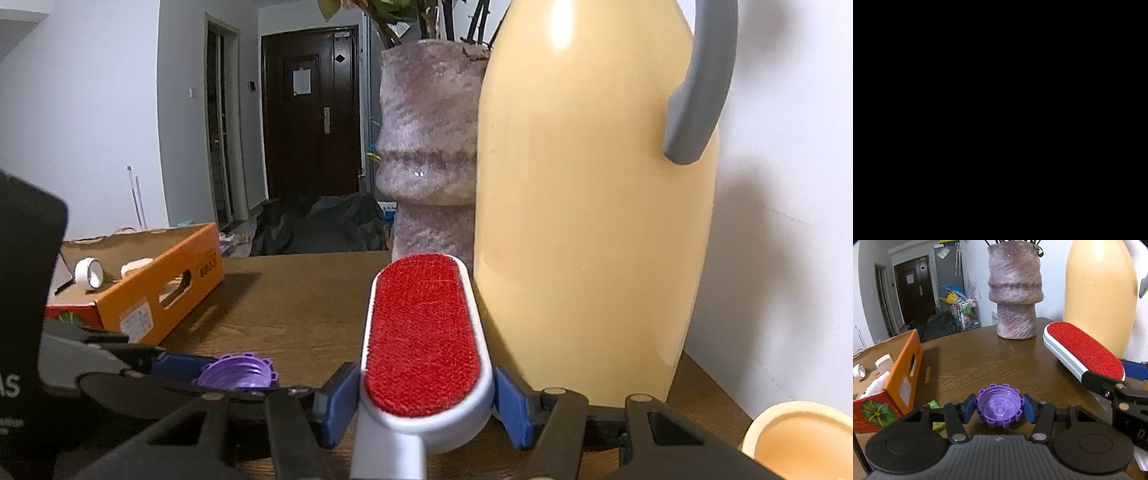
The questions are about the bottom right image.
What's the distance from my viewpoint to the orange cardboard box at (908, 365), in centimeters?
19.5 centimeters
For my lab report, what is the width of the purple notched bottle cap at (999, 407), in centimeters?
4.8 centimeters
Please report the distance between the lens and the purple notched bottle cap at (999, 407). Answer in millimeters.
146 millimeters
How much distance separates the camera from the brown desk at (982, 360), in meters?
0.279 meters
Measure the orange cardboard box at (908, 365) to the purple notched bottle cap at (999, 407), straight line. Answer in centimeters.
16.6 centimeters
